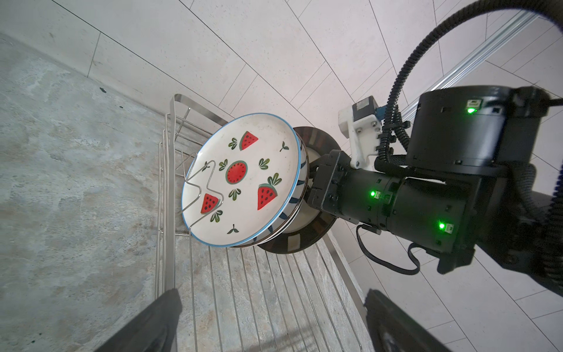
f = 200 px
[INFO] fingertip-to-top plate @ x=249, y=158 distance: 0.24 meters.
